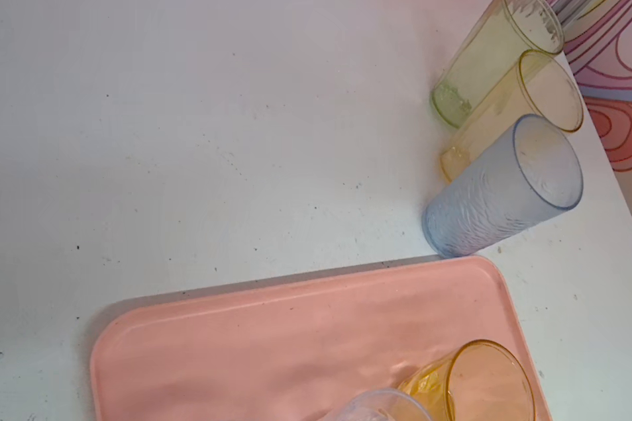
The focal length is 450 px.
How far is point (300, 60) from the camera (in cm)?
45.5
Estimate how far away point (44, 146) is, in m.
0.310
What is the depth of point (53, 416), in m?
0.265
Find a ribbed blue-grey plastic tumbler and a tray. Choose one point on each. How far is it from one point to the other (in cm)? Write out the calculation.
Ribbed blue-grey plastic tumbler: pixel (520, 184), depth ≈ 34.9 cm
Tray: pixel (264, 357), depth ≈ 33.5 cm
Gap across the image ≈ 23.2 cm
Depth gap = 34.9 - 33.5 = 1.4 cm
Distance = √(gap across the image² + depth gap²) = √(23.2² + 1.4²) = 23.2 cm
